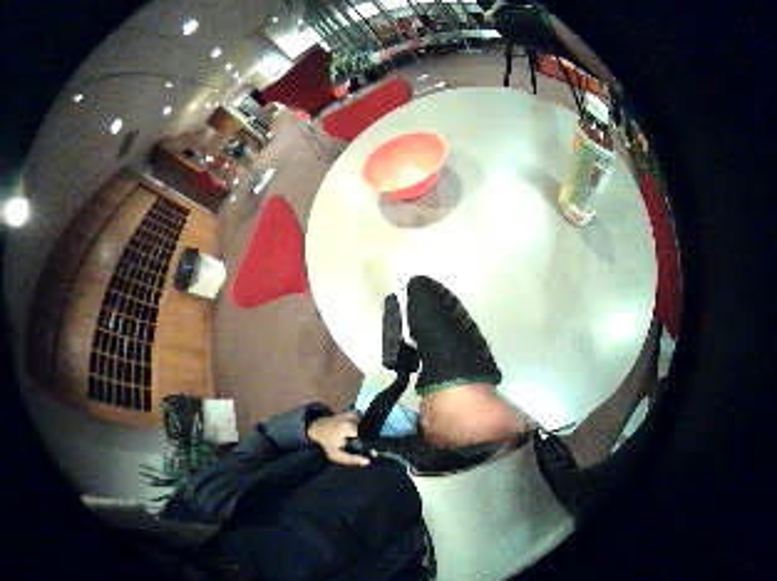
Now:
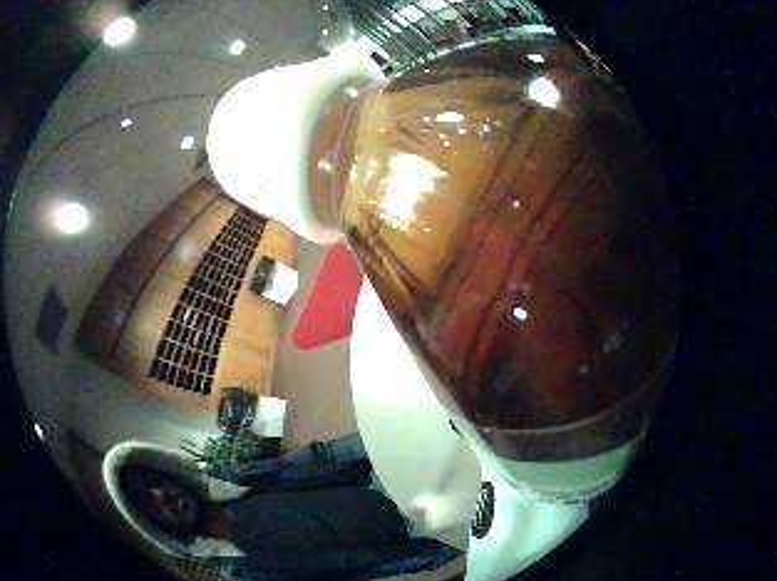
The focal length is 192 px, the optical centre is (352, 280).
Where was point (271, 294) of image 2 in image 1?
[199, 289]
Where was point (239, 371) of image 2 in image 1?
[177, 377]
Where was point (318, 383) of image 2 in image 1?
[265, 370]
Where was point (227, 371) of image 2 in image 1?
[164, 379]
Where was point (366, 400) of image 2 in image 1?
[337, 310]
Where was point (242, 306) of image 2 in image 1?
[168, 306]
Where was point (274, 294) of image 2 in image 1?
[201, 288]
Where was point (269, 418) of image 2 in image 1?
[219, 421]
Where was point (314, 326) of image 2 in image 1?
[255, 285]
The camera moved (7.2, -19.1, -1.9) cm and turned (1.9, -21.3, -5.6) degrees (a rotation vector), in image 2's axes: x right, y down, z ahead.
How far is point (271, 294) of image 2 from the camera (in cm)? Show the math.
In image 1: (199, 289)
Lens distortion: too large to triangulate
Depth by eye ≈ 311.1 cm
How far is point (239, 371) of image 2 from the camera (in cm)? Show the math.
In image 1: (177, 377)
Lens distortion: too large to triangulate
Depth by eye ≈ 222.5 cm
